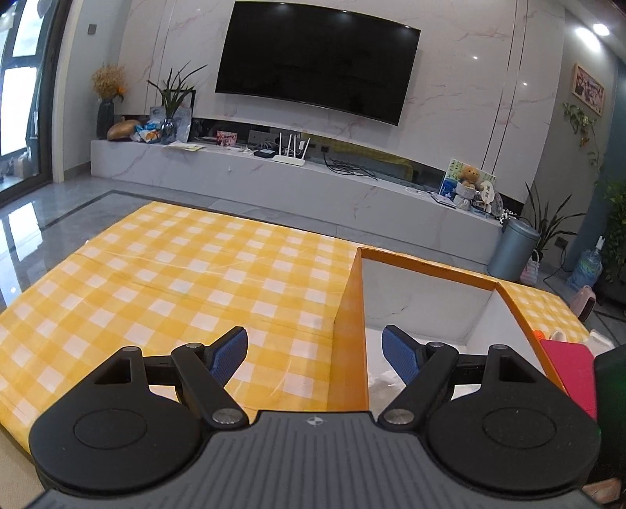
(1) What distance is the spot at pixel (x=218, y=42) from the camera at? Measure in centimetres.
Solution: 152.0
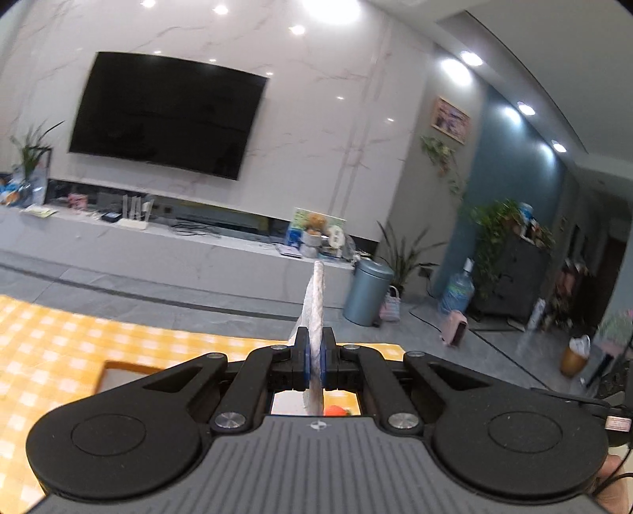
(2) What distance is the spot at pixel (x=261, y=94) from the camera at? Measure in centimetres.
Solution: 157.0
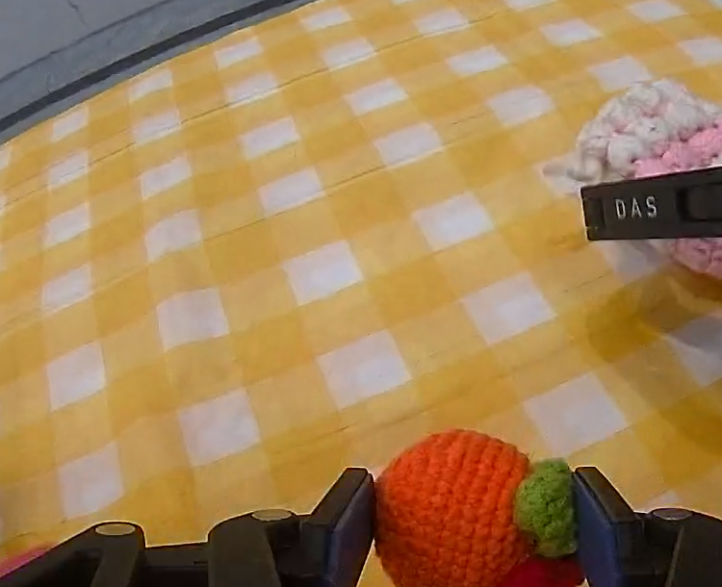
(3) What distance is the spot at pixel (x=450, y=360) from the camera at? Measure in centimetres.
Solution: 26.8
